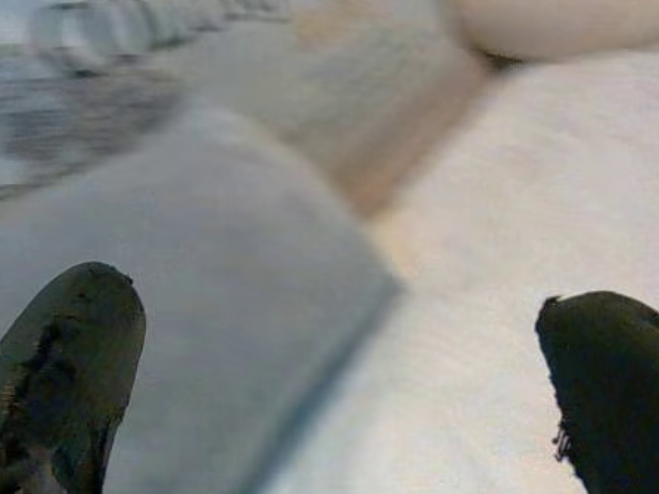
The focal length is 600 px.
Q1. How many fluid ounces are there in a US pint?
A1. There are 16 fluid ounces in a US pint.

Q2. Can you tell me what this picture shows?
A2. It is a blurry close-up of pale grey and cream surfaces meeting at an angled edge, with dark gripper fingers at the lower left and right and some ring-like shapes at the top left.

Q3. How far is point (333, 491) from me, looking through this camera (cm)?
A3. about 34.0 cm

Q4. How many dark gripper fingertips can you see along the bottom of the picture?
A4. Two

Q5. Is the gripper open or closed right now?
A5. Open

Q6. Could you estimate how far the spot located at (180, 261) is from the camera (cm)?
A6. about 34.5 cm

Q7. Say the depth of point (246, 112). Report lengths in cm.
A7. about 54.0 cm

